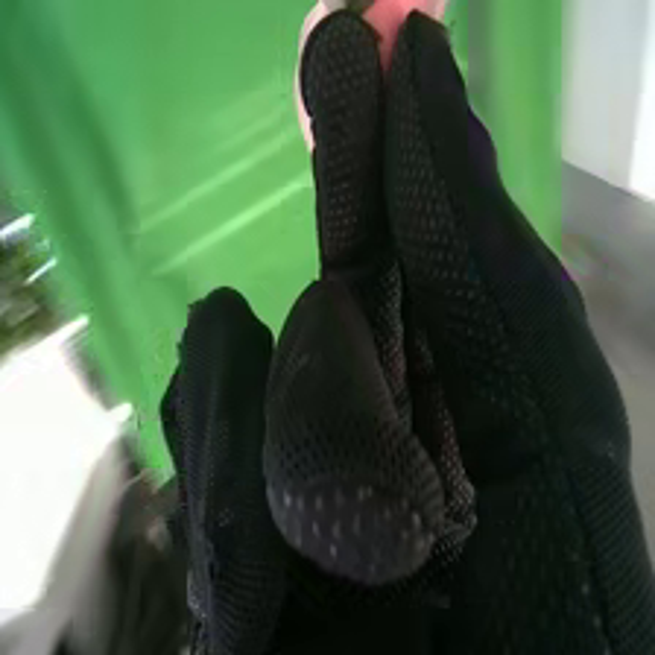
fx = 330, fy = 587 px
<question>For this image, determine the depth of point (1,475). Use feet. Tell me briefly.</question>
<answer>It's 7.5 ft away.</answer>
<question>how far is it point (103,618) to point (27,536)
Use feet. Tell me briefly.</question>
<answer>I get 2.1 ft.</answer>
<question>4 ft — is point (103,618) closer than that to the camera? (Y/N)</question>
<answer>N</answer>
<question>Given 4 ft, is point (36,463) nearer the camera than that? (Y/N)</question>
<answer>N</answer>
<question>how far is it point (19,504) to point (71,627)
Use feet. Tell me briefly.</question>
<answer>Looks like 2.0 ft.</answer>
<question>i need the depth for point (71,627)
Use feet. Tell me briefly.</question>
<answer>Around 7.8 ft.</answer>
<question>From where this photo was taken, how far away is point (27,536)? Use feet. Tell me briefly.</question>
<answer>Point (27,536) sits about 7.6 ft away.</answer>
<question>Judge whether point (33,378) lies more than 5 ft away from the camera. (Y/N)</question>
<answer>Y</answer>
